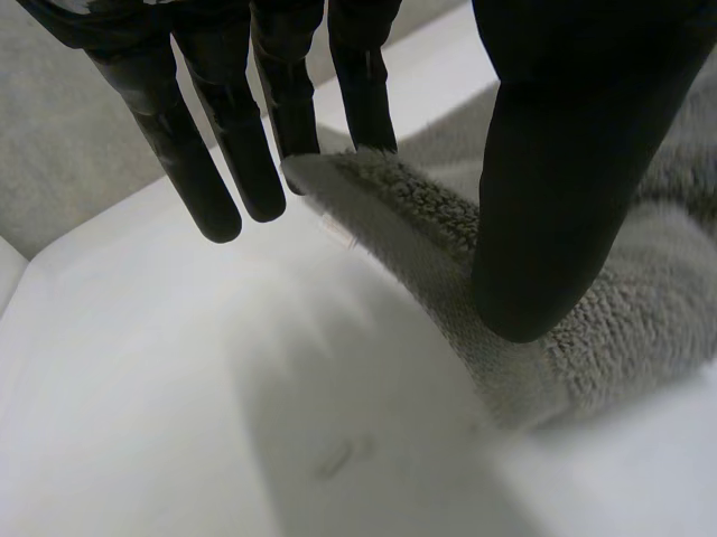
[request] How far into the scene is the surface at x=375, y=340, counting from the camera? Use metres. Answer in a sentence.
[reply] The surface at x=375, y=340 sits 0.22 m from the camera.
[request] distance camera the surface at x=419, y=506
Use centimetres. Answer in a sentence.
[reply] The distance from the camera to the surface at x=419, y=506 is 16 cm.
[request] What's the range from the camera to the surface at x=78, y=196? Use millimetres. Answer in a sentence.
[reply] The surface at x=78, y=196 is at a depth of 602 mm.
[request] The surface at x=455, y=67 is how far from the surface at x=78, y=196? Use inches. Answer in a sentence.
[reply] distance from the surface at x=78, y=196 to the surface at x=455, y=67 is roughly 21 in
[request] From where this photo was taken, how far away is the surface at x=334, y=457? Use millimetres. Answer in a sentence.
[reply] The surface at x=334, y=457 lies at roughly 182 mm from the camera.
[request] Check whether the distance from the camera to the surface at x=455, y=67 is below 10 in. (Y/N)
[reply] N.
